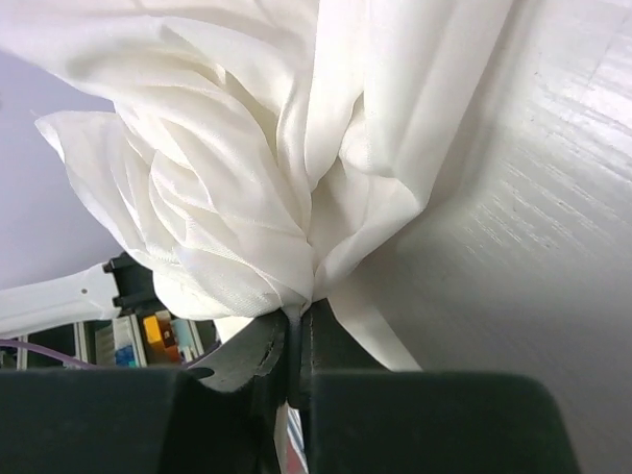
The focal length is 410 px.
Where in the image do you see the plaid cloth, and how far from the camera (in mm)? I can't tell, because I don't see any plaid cloth.
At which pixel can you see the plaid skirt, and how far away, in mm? I don't see the plaid skirt anywhere in the frame.
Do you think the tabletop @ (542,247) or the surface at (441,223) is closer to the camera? the tabletop @ (542,247)
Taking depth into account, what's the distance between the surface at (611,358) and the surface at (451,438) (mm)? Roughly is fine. 52 mm
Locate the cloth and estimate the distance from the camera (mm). (240,143), 101 mm
